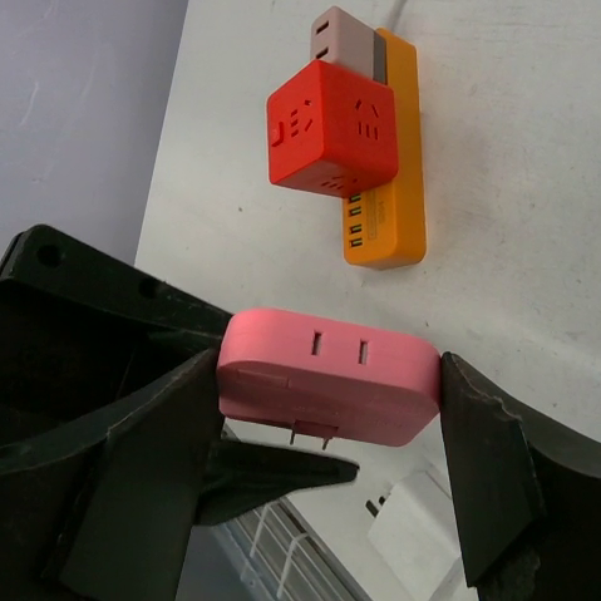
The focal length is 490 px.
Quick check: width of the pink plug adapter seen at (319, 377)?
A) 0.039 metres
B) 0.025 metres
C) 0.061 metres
C

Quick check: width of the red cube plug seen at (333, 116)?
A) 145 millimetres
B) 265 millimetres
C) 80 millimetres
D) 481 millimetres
C

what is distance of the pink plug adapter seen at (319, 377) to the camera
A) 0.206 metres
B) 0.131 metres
B

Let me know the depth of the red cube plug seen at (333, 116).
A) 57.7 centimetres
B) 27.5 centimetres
B

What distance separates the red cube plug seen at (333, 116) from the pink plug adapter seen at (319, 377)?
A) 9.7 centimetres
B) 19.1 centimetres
B

